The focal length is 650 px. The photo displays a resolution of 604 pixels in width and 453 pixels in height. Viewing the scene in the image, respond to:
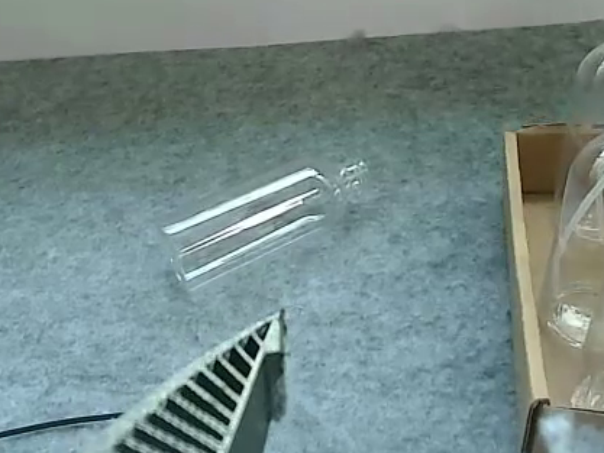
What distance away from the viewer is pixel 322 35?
0.48m

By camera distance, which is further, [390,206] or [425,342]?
[390,206]

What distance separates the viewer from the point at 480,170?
363 mm

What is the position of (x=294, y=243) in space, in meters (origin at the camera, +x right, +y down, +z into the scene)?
(-0.004, 0.009, 0.340)

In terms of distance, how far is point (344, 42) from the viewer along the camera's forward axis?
0.48m

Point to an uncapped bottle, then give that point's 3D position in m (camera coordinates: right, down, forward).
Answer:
[259,227], at (-0.023, 0.001, 0.352)

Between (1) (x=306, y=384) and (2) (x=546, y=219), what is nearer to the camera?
(1) (x=306, y=384)

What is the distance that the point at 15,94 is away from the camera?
48.4cm

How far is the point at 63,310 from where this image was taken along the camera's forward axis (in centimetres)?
32.8

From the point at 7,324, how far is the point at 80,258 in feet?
0.16

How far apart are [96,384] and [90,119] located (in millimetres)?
218

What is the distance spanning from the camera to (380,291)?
310 millimetres

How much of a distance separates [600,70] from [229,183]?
204 mm

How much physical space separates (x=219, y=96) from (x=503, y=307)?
24.8 centimetres

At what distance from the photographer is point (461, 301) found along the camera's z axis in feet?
0.98

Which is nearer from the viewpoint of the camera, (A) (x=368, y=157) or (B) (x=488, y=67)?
(A) (x=368, y=157)

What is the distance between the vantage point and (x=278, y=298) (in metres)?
0.32

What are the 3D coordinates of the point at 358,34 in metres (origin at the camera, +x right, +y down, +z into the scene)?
(0.041, -0.141, 0.481)
